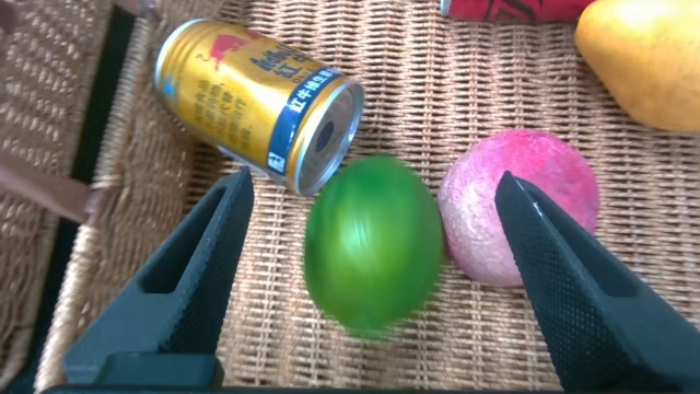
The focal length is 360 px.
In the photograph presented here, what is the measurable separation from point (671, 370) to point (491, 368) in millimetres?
136

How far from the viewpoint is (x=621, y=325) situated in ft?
0.23

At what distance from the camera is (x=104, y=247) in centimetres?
15.9

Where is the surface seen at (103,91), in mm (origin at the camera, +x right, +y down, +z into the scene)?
(-173, -77, 249)

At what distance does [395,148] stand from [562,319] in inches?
5.78

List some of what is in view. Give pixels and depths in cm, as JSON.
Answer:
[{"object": "pink-red peach", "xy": [477, 217], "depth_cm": 14.4}, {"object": "gold drink can", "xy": [260, 106], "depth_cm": 16.1}, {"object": "round green lime", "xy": [373, 257], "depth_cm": 13.6}, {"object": "yellow fruit", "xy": [645, 60], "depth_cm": 16.9}]

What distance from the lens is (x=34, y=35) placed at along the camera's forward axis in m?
0.21

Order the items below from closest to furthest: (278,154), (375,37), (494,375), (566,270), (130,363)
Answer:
(130,363), (566,270), (278,154), (494,375), (375,37)

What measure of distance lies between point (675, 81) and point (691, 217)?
0.263 ft

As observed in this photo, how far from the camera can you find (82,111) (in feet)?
0.80

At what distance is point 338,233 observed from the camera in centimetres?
14.1

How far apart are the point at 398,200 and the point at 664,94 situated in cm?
14.4

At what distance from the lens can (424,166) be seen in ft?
0.70

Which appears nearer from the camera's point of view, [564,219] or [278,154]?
[564,219]

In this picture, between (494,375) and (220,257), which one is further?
(494,375)

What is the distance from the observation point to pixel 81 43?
242mm

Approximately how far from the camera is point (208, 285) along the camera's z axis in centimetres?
9.2

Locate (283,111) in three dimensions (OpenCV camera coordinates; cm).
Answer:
(-2.9, -4.0, 15.9)
